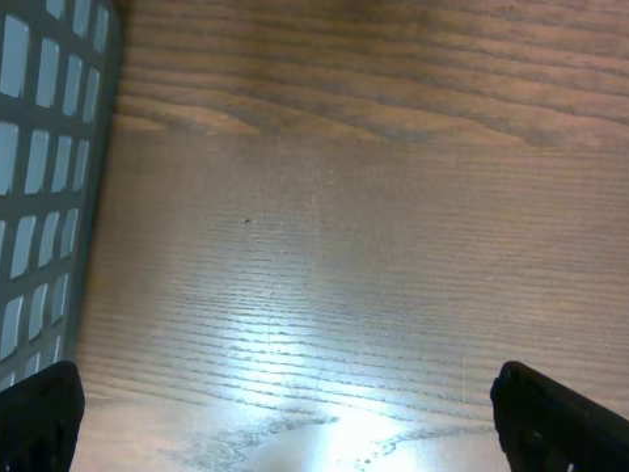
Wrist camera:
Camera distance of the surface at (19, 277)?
Around 7.0 inches.

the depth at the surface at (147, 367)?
Around 10.9 inches.

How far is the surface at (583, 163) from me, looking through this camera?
Around 10.5 inches.

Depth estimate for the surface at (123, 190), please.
Around 10.5 inches.

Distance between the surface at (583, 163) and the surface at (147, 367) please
Around 12.0 inches.

